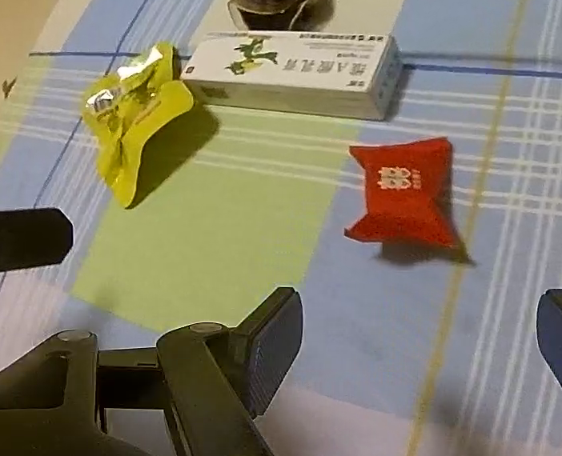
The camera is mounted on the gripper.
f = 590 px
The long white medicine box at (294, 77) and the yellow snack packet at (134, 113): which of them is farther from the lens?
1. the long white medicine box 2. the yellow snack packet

2

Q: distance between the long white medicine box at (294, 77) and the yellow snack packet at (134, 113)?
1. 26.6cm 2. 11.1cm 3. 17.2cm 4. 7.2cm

2

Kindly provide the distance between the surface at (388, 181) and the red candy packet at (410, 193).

1.1cm.

